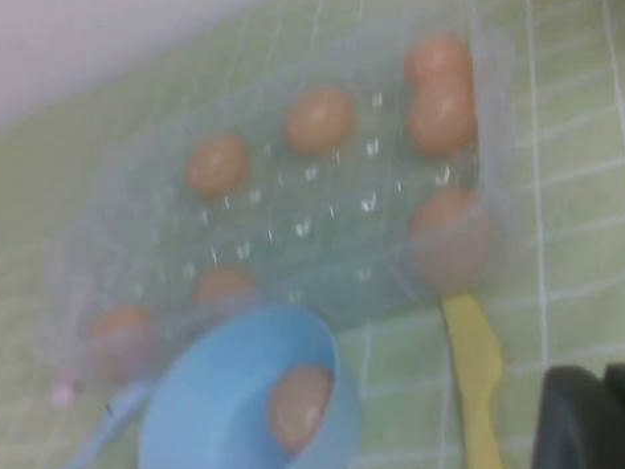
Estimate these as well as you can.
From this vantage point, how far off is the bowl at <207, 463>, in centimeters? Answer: Maybe 43.1 centimeters.
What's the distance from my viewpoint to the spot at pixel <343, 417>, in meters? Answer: The camera is 0.377 meters from the spot at pixel <343, 417>.
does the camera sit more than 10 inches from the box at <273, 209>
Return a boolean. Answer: true
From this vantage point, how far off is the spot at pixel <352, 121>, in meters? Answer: It's roughly 0.570 meters from the lens.
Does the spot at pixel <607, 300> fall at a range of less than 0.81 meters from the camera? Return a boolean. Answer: true
